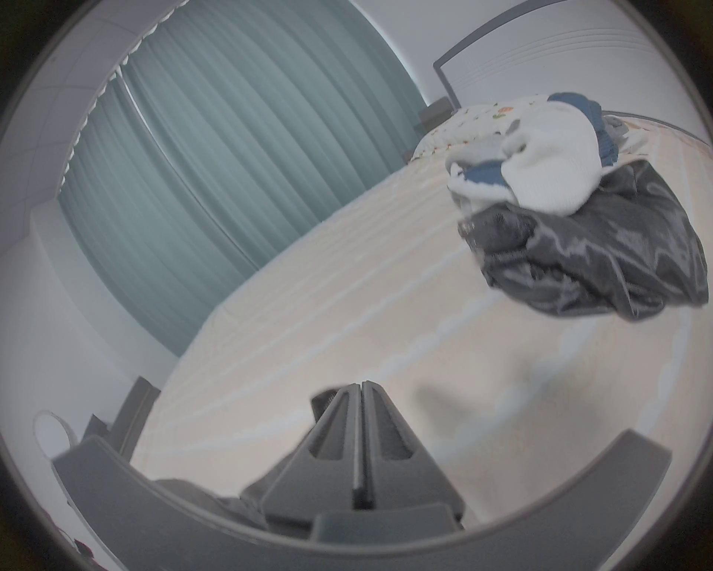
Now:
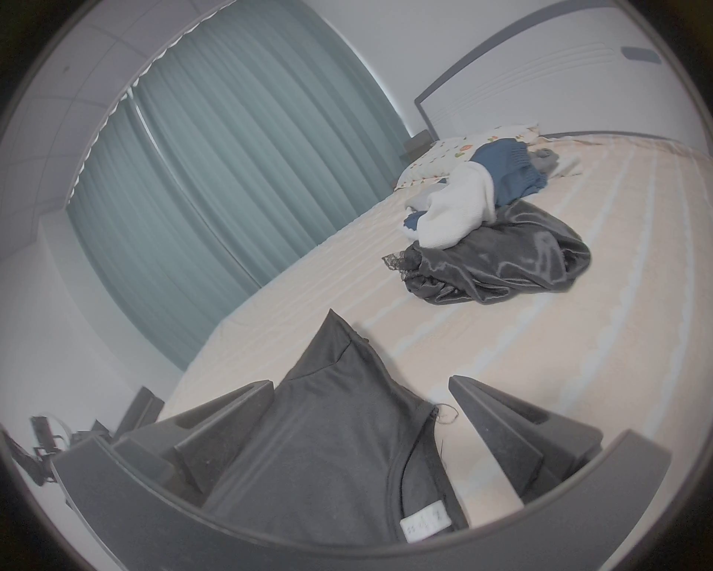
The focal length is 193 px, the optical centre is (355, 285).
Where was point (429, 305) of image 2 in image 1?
[542, 317]
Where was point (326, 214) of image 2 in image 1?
[331, 189]
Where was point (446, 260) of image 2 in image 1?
[584, 237]
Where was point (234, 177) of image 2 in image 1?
[227, 149]
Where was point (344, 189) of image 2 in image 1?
[352, 160]
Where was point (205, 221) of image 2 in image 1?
[197, 199]
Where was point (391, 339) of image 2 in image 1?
[481, 386]
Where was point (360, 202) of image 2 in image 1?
[370, 175]
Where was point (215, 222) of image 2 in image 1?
[208, 199]
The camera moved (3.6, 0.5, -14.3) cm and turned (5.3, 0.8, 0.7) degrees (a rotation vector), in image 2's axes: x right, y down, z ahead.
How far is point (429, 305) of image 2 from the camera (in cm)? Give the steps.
In image 1: (542, 317)
Lens distortion: too large to triangulate
Depth by eye: about 24.9 cm
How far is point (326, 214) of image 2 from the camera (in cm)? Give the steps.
In image 1: (331, 189)
Lens distortion: small
Without the rotation = (331, 189) rotated by (-5.3, -0.8, -0.7) degrees = (328, 210)
Parallax in y = 210 - 214 = -4 px, too small to triangulate
Depth by eye: about 140.5 cm
